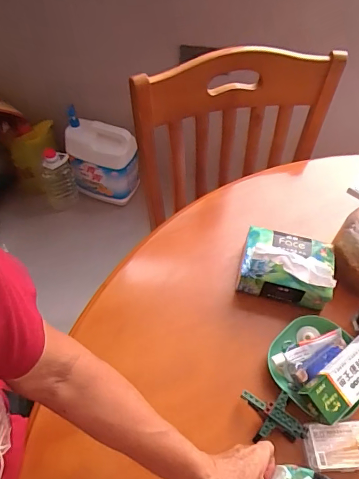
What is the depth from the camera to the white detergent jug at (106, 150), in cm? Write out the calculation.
Opposite edges: (69, 106), (124, 204)
Actual size parallel to the image plane ~ 44.6 cm
Size in pixels = sqrt((124 - 69)**2 + (204 - 106)**2) = 112 px
Focal length ~ 390 px
Distance from the camera = focal length * actual size / size in pixels = 390 * 44.6 / 112 = 155.3 cm
